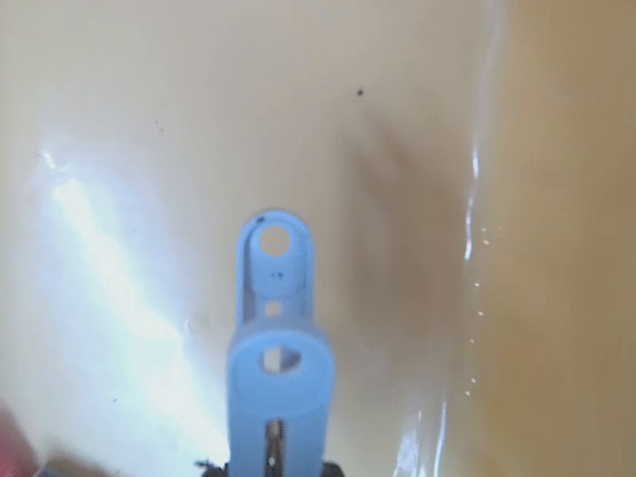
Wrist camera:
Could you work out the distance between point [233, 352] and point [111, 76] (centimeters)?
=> Between point [233, 352] and point [111, 76], the distance is 8.0 cm.
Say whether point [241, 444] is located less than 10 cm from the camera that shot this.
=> yes
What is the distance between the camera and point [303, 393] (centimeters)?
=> The z-distance from the camera to point [303, 393] is 7.3 cm.
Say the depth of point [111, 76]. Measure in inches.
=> The depth of point [111, 76] is 4.8 in.
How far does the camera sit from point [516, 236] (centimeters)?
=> From the lens, point [516, 236] is about 13.7 cm away.
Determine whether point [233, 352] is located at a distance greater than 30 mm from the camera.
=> yes
